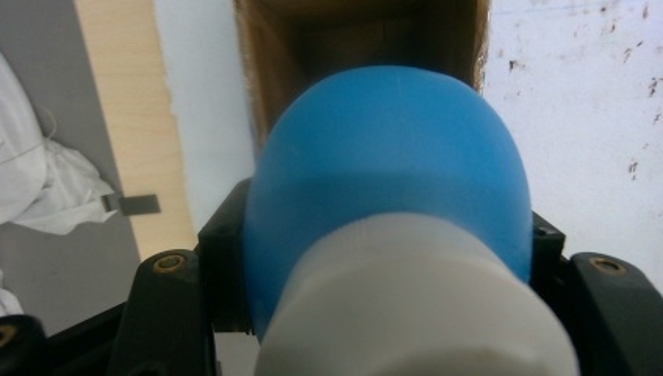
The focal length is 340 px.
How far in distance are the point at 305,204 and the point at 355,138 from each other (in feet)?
0.066

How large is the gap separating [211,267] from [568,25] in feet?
1.067

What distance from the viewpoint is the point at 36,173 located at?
103.2cm

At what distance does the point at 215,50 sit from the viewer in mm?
305

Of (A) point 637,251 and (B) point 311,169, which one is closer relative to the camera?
(B) point 311,169

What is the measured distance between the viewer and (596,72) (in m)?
0.280

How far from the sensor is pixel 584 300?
0.248 ft

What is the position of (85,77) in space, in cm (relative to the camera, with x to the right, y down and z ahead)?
(-72.7, -32.6, 99.1)

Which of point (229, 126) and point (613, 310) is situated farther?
point (229, 126)

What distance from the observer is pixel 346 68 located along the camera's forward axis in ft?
0.946

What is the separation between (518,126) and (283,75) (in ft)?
0.712

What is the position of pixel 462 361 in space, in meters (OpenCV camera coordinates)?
(0.019, 0.025, 0.049)

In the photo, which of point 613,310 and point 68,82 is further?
point 68,82

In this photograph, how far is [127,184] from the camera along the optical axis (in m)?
0.367

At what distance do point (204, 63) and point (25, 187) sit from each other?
3.627 ft

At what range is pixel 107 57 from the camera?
32.8 centimetres

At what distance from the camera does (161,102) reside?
33.4cm
